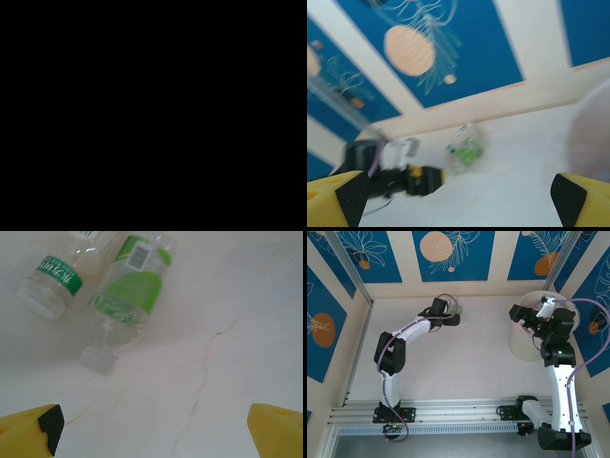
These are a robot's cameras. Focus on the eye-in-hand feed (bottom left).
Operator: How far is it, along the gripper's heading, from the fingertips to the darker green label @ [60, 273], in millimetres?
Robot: Close to 109 mm.
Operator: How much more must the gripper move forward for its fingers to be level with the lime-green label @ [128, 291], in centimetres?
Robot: About 10 cm along the axis.
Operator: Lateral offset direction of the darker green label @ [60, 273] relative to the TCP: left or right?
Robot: Should be left.
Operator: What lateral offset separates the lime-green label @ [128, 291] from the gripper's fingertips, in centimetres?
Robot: Maybe 2 cm left.
